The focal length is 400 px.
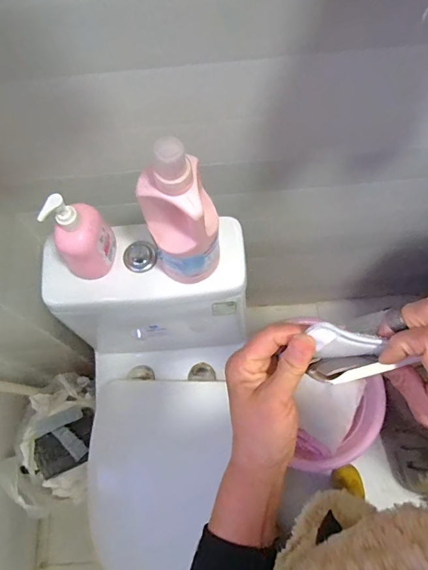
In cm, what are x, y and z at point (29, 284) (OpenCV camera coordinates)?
(-36.9, -0.2, 80.8)

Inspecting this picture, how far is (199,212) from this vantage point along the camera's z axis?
46.8 centimetres

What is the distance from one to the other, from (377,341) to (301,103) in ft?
1.523

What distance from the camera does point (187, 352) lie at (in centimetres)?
97.9

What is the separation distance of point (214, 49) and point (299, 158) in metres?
0.274

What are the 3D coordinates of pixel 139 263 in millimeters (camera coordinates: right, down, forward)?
(-127, -37, 687)

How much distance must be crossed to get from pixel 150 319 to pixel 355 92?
2.040 feet

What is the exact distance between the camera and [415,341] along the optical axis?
267mm

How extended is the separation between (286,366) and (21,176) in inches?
24.84

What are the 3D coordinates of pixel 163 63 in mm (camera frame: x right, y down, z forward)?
(-68, -298, 543)

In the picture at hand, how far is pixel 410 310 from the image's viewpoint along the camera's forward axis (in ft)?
0.922

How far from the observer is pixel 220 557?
31.8 centimetres

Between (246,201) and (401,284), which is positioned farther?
(401,284)

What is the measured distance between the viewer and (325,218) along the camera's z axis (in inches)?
37.31

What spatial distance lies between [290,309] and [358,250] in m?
0.436

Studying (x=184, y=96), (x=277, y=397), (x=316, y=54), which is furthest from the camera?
(x=184, y=96)

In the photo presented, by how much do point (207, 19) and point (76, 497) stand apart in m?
0.995

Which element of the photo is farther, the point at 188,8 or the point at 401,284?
the point at 401,284

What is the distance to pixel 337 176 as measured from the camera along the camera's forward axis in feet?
2.607

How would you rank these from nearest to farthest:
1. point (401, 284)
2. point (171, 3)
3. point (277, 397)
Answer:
point (277, 397) → point (171, 3) → point (401, 284)

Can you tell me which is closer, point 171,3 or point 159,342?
point 171,3

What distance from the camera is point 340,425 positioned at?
1141mm

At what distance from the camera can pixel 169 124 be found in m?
0.659
